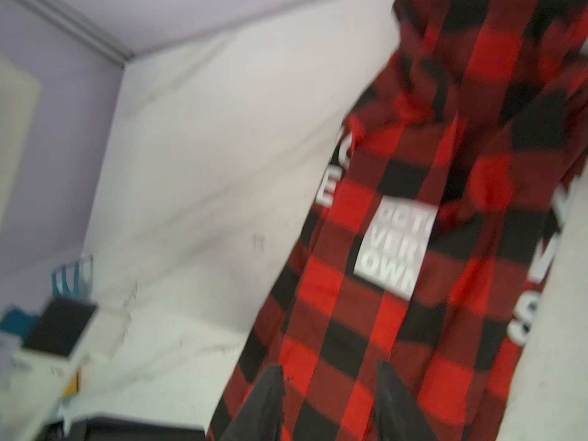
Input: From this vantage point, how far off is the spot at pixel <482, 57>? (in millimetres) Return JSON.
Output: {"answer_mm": 241}
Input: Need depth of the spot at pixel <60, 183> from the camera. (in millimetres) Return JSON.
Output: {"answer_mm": 578}
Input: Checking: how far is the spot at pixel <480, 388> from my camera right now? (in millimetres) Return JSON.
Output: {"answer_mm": 201}
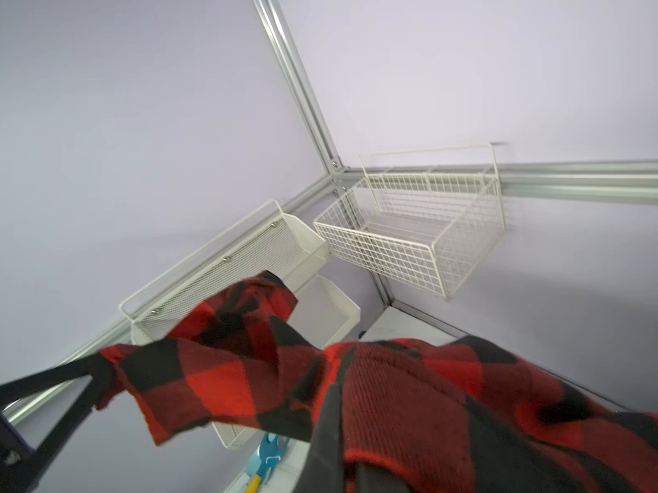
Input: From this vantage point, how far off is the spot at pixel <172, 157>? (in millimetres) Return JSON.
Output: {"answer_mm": 495}
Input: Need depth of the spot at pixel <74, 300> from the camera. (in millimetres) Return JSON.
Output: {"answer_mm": 459}
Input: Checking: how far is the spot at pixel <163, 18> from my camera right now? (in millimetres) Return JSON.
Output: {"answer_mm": 454}
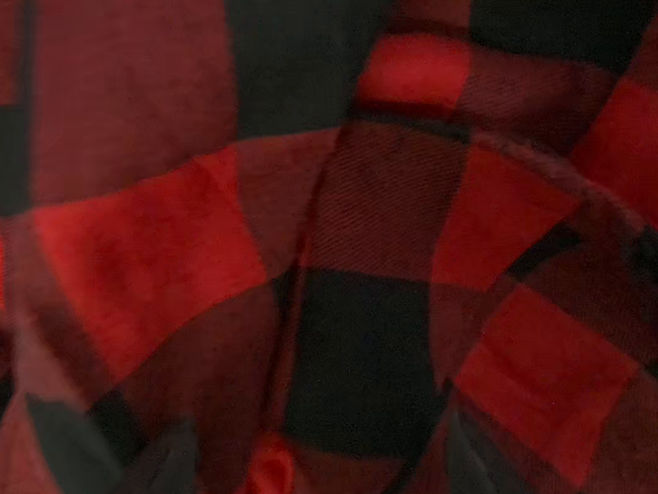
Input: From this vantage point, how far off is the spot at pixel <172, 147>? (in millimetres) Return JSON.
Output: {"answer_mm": 81}
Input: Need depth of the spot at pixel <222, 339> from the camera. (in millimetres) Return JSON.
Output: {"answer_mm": 101}
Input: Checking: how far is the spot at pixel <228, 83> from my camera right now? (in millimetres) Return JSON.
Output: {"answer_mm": 78}
